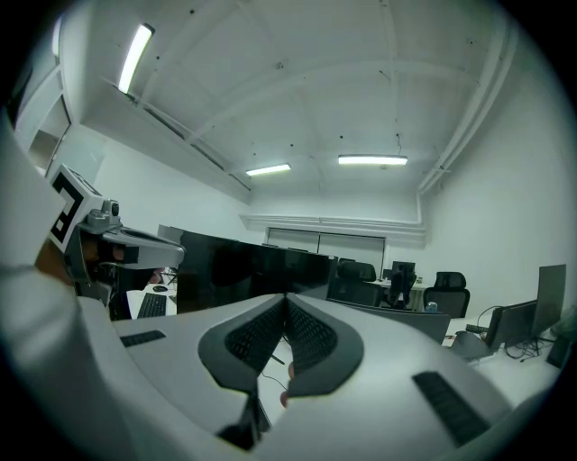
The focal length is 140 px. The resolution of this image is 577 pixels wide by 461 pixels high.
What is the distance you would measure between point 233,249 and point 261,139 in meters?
3.18

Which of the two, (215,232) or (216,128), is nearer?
(216,128)

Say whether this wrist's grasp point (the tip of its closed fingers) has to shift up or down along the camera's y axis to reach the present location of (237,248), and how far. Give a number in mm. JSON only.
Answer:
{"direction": "down", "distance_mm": 30}

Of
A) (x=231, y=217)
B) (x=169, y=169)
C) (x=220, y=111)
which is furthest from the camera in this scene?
(x=231, y=217)

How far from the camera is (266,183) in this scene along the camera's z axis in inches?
187.92

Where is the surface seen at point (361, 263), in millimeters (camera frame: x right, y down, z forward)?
(713, 356, 1219)

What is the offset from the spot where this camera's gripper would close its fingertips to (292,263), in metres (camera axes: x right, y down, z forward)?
(0.020, 0.090, 0.419)

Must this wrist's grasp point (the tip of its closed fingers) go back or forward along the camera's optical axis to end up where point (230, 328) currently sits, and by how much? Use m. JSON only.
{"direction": "back", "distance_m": 0.055}

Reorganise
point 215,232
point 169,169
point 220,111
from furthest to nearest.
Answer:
point 215,232 → point 169,169 → point 220,111

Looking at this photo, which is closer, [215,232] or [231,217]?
[215,232]

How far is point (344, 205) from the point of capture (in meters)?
3.39

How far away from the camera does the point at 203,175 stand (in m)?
3.43

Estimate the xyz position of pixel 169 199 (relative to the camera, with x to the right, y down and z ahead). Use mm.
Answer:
(-2888, -668, 2615)

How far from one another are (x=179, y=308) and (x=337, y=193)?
12.432 feet

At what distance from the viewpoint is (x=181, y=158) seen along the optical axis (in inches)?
109.79

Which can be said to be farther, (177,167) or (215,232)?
(215,232)

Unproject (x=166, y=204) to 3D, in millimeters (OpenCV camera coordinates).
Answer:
(-2911, -530, 2560)

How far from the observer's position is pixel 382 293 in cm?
102.2

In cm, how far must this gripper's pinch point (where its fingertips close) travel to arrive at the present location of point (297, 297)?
1.5

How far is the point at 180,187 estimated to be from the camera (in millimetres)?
2869

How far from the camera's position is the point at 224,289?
47.5 cm

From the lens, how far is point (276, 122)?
7.533 feet

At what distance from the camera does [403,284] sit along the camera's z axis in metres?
2.08

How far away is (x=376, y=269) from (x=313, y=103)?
3.92 meters

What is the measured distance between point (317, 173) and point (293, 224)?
1.62 meters

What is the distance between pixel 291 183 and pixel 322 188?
3.497ft

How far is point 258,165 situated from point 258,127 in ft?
4.28
